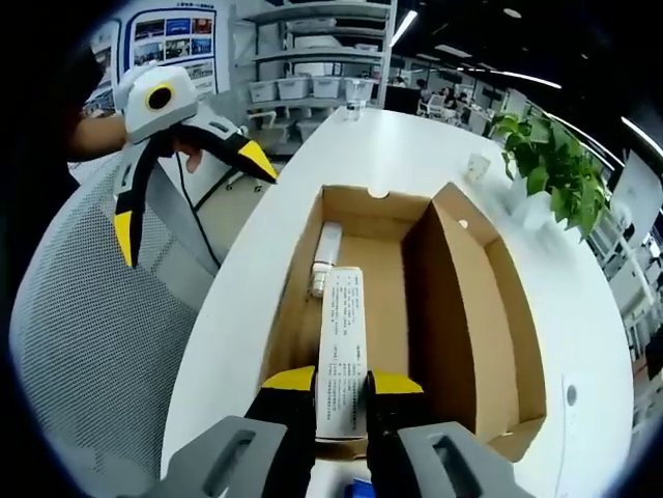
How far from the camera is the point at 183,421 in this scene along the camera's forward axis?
0.150m

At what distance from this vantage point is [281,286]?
278 mm

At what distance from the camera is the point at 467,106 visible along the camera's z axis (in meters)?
3.553

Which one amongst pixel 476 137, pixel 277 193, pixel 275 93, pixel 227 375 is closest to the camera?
pixel 227 375

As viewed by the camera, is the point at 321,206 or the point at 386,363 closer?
the point at 386,363

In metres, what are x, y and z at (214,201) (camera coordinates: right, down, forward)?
(-1.158, -0.595, 1.707)

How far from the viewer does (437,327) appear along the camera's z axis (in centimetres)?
20.8

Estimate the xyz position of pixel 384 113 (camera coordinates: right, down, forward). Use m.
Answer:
(0.268, -0.947, 1.098)

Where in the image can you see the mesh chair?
[93,342]

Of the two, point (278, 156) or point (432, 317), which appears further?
point (278, 156)

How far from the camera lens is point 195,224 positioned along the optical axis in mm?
267

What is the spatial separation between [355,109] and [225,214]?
4.352ft

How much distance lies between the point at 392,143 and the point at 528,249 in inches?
21.97

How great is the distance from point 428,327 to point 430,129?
3.821 ft

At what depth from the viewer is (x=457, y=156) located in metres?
0.695

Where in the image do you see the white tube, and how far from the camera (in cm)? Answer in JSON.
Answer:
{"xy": [326, 247], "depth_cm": 28.6}

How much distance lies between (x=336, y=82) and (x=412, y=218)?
6.819ft

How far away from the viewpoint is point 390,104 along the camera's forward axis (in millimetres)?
1945

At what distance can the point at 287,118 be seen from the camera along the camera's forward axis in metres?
2.132
